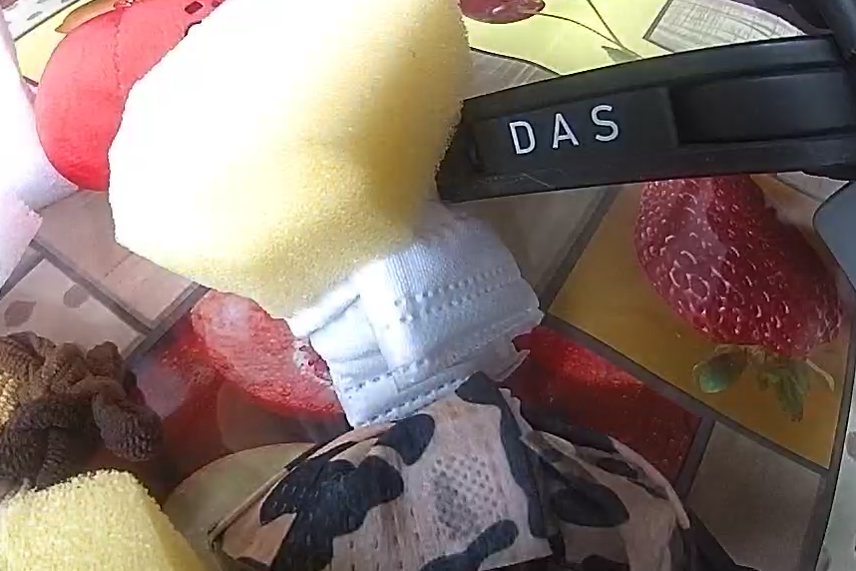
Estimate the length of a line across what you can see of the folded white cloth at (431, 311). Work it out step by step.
Real size ≈ 4.2 cm
Edge pixels: (329, 375), (514, 260)
Apparent size = sqrt((514 - 329)^2 + (375 - 260)^2) = 218 px
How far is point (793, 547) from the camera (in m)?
0.105
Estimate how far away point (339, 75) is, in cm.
8.6
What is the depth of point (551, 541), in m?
0.075
